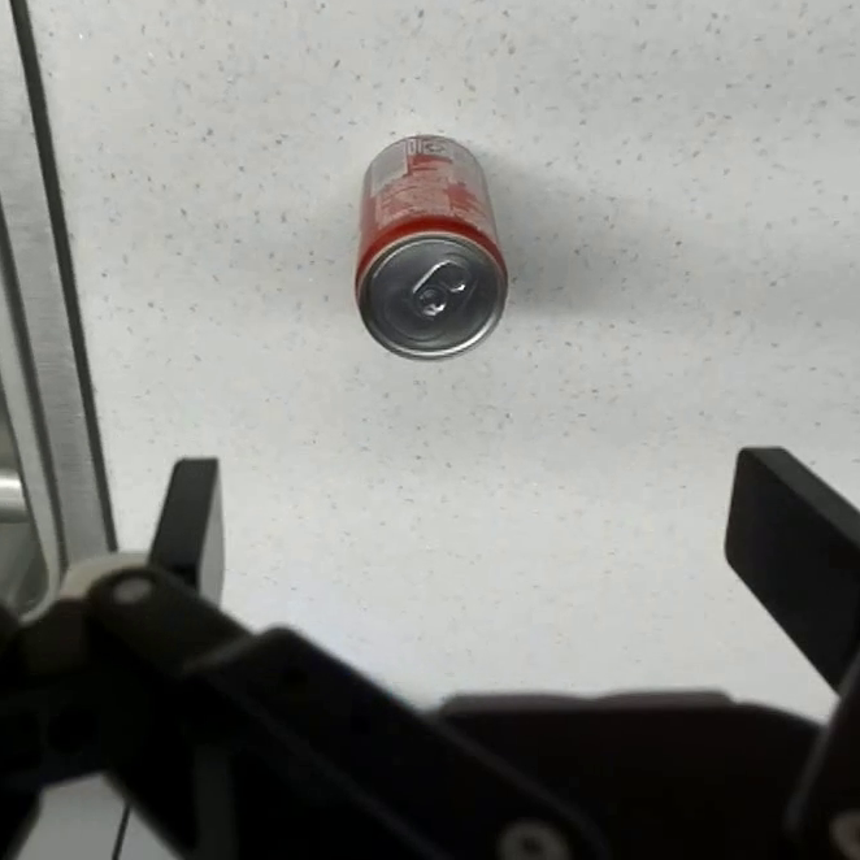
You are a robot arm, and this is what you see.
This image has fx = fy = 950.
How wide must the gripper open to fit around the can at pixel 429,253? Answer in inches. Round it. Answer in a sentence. The can at pixel 429,253 measures 2 in across.
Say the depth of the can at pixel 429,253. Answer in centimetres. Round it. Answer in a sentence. The depth of the can at pixel 429,253 is 35 cm.
